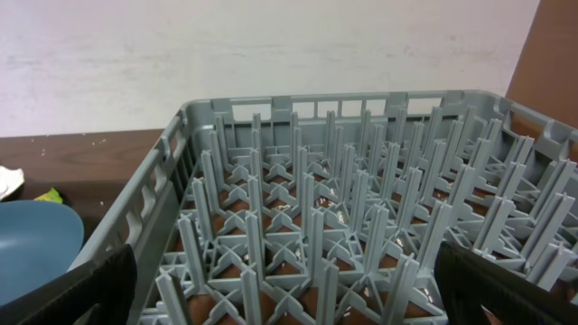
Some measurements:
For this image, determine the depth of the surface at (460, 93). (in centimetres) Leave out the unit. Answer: 47.6
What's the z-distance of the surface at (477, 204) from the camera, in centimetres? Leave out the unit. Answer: 36.7
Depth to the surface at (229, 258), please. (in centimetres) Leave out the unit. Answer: 29.1
